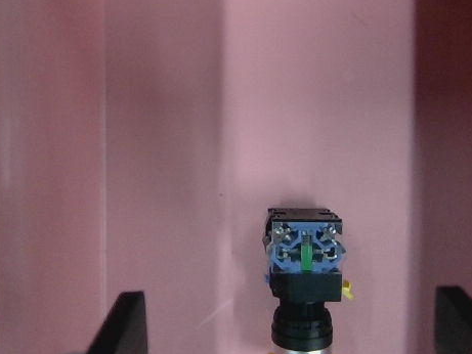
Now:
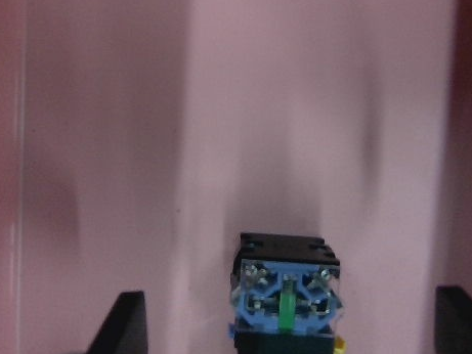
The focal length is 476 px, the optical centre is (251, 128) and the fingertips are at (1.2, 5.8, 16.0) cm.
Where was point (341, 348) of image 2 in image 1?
[347, 287]
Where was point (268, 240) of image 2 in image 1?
[289, 211]
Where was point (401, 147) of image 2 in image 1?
[381, 139]
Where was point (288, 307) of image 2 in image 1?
[307, 255]
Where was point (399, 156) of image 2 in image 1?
[380, 145]
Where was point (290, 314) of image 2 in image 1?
[309, 260]
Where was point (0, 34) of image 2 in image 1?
[90, 74]
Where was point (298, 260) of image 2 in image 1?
[312, 220]
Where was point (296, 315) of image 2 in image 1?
[313, 260]
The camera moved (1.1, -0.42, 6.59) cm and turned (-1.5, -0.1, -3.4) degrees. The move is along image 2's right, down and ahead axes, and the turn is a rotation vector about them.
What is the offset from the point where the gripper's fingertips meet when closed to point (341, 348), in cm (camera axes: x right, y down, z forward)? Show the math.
Match in image 1: (347, 287)
Lens distortion: small
Corrected for the turn = (347, 287) rotated by (1.5, 0.1, 3.4) degrees = (338, 279)
Parallax in y = 279 - 348 = -69 px
Pixels from centre = 279 - 128 = 151 px
Depth = (focal length * move down - pixels from centre * move ahead) / parallax = (476 * (-0.42) - 151 * 6.59) / (-69) = (-199.92 - 995.09) / (-69) = -1195.01 / (-69) = 17.3 cm
Right of the camera = (x - centre x) * depth / focal length = (341 - 251) * 17.3 / 476 = 3.3 cm
Down from the camera = (y - centre y) * depth / focal length = (348 - 128) * 17.3 / 476 = 8.0 cm
Offset = (right, down, depth) - fingertips = (3.3, 8.0, 17.3) - (1.2, 5.8, 16.0) = (2.1, 2.2, 1.3) cm
Between the fingers? no
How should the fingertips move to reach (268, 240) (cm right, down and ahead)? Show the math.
Match in image 1: (289, 211)
Lens distortion: small
Corrected for the turn = (289, 211) rotated by (1.5, 0.1, 3.4) degrees = (285, 200)
Parallax in y = 200 - 240 = -40 px
Pixels from centre = 200 - 128 = 72 px
Depth = (focal length * move down - pixels from centre * move ahead) / parallax = (476 * (-0.42) - 72 * 6.59) / (-40) = (-199.92 - 474.48) / (-40) = -674.4 / (-40) = 16.9 cm
Right of the camera = (x - centre x) * depth / focal length = (268 - 251) * 16.9 / 476 = 0.6 cm
Down from the camera = (y - centre y) * depth / focal length = (240 - 128) * 16.9 / 476 = 4.0 cm
Offset = (right, down, depth) - fingertips = (0.6, 4.0, 16.9) - (1.2, 5.8, 16.0) = (-0.6, -1.8, 0.9) cm
Between the fingers? maybe
